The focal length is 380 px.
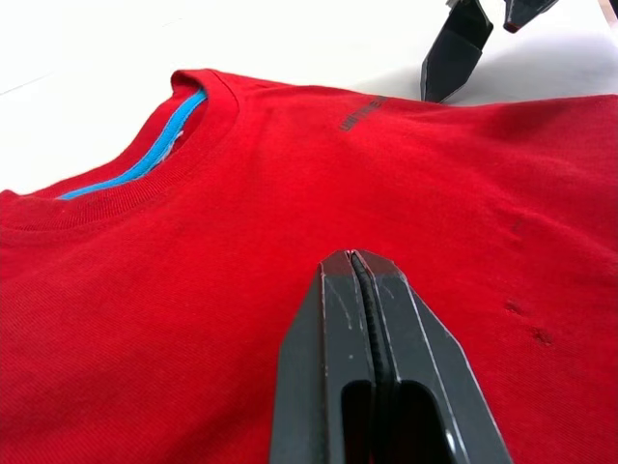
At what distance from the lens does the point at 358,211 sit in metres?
0.127

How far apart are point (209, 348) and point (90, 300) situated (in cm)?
4.0

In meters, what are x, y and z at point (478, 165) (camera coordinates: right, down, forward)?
(0.062, -0.024, 0.139)

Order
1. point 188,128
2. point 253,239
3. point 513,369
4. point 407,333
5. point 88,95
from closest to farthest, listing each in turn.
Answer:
point 407,333
point 513,369
point 253,239
point 188,128
point 88,95

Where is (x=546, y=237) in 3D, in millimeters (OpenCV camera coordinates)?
(73, 2, 116)

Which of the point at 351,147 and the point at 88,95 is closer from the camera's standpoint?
the point at 351,147

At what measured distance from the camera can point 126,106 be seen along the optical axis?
225mm

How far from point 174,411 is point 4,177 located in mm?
153

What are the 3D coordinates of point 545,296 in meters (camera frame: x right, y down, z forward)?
(0.065, 0.018, 0.103)

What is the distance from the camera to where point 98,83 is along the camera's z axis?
10.41 inches

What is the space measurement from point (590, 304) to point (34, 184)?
0.686ft

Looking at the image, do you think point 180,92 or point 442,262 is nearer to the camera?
point 442,262

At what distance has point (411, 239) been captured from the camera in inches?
4.67

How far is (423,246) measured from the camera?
0.116 metres

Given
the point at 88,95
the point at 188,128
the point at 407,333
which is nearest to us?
the point at 407,333

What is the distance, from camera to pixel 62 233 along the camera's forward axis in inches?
5.18

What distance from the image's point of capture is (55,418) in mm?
86

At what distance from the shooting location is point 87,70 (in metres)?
0.288

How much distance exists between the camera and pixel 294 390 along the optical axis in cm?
5.6

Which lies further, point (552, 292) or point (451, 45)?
point (451, 45)
